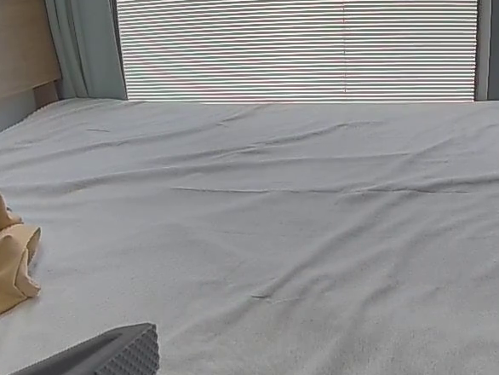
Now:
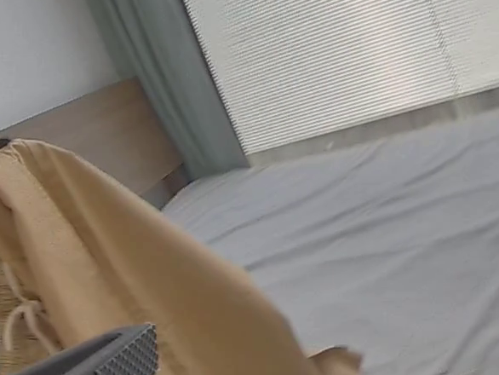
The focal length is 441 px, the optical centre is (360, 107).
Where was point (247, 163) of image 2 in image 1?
[124, 96]
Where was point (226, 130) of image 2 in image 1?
[113, 62]
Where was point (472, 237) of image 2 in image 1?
[320, 196]
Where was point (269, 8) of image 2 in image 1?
out of view
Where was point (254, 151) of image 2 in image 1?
[133, 88]
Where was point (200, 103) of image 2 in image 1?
[95, 24]
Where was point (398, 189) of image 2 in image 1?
[264, 147]
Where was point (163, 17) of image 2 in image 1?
out of view
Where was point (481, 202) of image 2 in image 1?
[337, 171]
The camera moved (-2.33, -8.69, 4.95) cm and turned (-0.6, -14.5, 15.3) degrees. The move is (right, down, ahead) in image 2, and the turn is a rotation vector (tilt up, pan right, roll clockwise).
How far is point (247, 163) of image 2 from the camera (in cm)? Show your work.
Same point in image 1: (124, 96)
Lens distortion: too large to triangulate
Depth ≈ 167.7 cm
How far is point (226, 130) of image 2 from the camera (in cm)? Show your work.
Same point in image 1: (113, 62)
Lens distortion: too large to triangulate
Depth ≈ 164.0 cm
